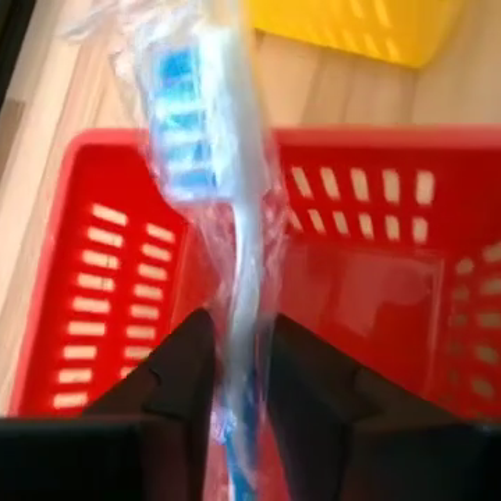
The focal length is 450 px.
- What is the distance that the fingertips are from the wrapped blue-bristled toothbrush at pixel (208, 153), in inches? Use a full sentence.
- Measured at the fingertips, my distance to the wrapped blue-bristled toothbrush at pixel (208, 153) is 1.8 in.
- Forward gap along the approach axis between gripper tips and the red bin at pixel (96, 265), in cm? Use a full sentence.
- The along-axis distance from the fingertips to the red bin at pixel (96, 265) works out to 2.9 cm.
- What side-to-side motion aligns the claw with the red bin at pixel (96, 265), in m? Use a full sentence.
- I need to move sideways to line up with the red bin at pixel (96, 265), and the move is 0.040 m to the left.
